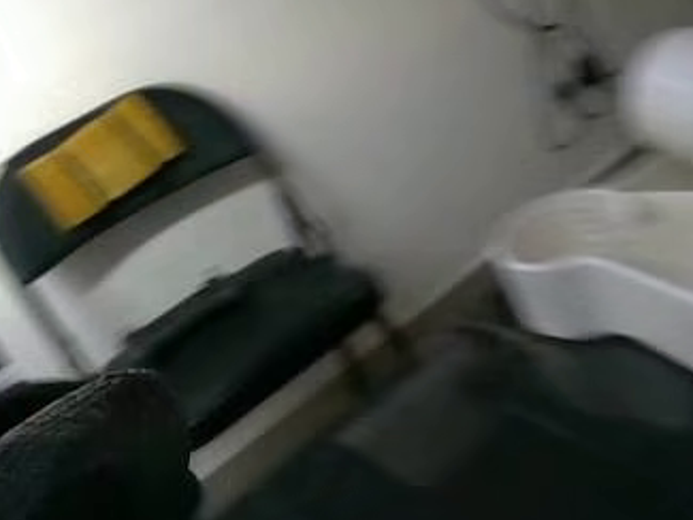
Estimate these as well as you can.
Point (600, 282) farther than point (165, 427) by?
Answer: roughly 24.5 cm
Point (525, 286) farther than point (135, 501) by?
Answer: roughly 28.8 cm
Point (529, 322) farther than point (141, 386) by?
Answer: roughly 29.6 cm
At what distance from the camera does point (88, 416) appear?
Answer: roughly 8.6 cm
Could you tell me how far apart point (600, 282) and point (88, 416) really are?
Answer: roughly 28.3 cm
